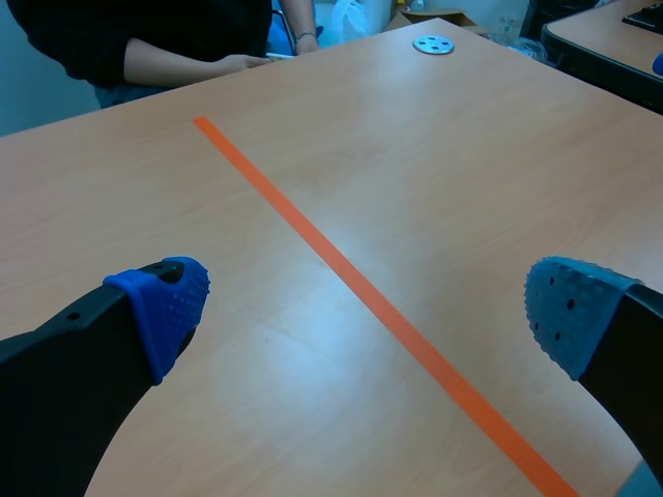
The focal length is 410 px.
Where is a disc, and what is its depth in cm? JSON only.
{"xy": [433, 44], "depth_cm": 75.8}
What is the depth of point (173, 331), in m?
0.096
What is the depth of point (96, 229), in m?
0.420
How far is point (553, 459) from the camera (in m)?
0.292
